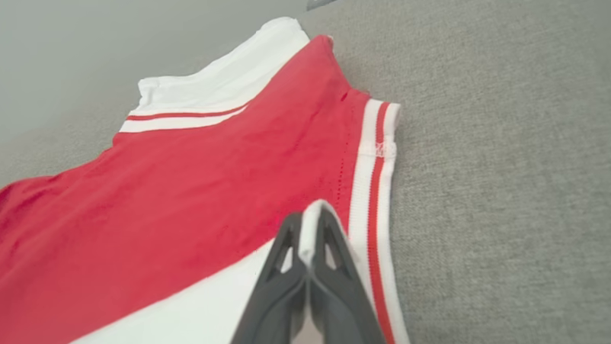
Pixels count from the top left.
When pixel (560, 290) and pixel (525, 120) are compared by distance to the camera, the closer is pixel (560, 290).
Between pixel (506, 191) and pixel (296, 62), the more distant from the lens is pixel (296, 62).
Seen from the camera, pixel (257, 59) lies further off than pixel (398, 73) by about 5.5 cm.
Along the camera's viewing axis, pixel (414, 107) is 16.8 cm out.
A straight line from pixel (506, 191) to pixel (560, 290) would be 3.6 cm long.
